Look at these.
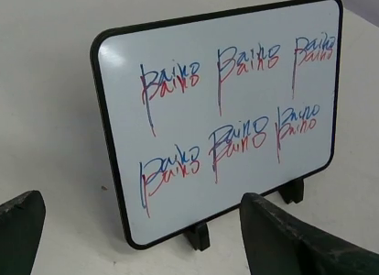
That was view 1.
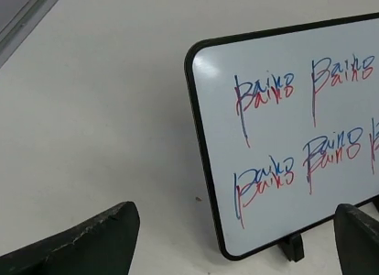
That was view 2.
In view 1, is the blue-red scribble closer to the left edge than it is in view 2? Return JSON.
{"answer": "yes"}
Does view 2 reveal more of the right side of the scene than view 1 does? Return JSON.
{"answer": "no"}
